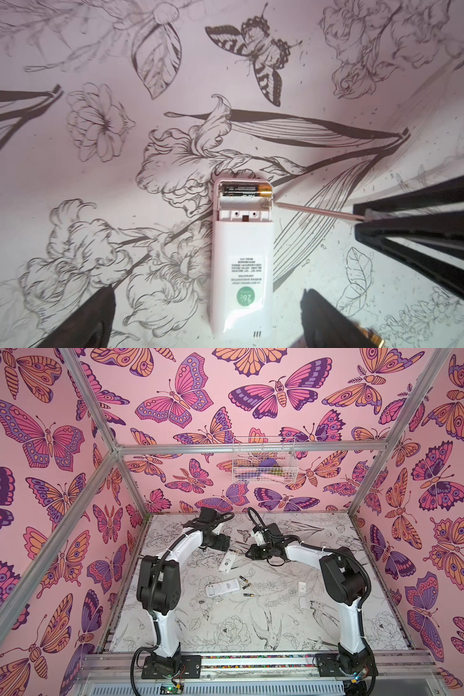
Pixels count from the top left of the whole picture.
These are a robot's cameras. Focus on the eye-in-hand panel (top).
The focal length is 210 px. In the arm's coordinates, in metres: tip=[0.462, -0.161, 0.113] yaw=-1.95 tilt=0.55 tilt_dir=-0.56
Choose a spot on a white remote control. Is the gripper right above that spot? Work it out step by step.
White remote control: at (240, 257)
Spot straight below the gripper: (192, 248)
Gap right in the image ≈ 0.040 m
Gap up in the image ≈ -0.004 m
Image right, in the arm's axes = (cos(yaw), sin(yaw)) = (cos(-1.95), sin(-1.95)) = (-0.370, -0.929)
Image up, in the arm's axes = (-sin(yaw), cos(yaw)) = (0.929, -0.370)
Move = gap right * image right + gap up * image up = 0.040 * (-0.370, -0.929) + (-0.004) * (0.929, -0.370) = (-0.019, -0.036) m
Target = tip + move = (0.462, -0.161) + (-0.019, -0.036) = (0.443, -0.197) m
Length of the move = sqrt((-0.019)^2 + (-0.036)^2) = 0.041 m
Lined up (within 0.02 m)? 0.041 >= 0.02, so no
